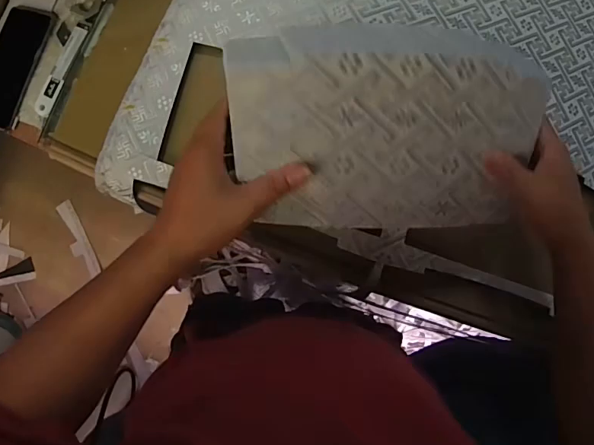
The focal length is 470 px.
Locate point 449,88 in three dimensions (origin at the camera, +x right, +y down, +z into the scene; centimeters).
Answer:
(11.7, -9.8, 32.9)

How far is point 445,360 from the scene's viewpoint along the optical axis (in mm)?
776

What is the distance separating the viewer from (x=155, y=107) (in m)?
0.48

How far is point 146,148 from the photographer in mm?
478

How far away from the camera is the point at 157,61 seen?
0.48m

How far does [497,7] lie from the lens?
507 millimetres

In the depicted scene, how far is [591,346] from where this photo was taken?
1.080 ft

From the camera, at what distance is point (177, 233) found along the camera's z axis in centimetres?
35.9

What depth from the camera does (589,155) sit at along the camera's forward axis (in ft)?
1.68

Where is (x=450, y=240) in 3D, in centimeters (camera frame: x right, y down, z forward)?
(17.8, 2.4, 52.6)

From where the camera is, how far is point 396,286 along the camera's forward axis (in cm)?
50.4
